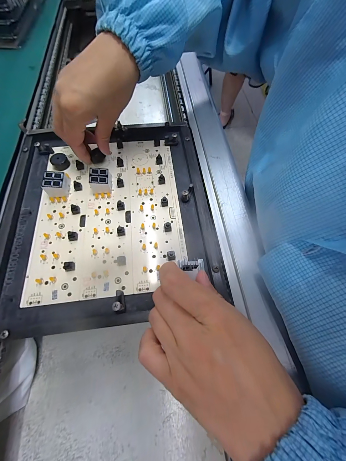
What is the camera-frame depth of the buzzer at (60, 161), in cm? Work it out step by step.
Opposite edges: (50, 162), (70, 162)
Actual size across the view: about 2.7 cm
Apparent size = 70 - 50 = 20 px
Focal length: about 200 px
Distance from the camera = focal length * actual size / apparent size = 200 * 2.7 / 20 = 27.0 cm
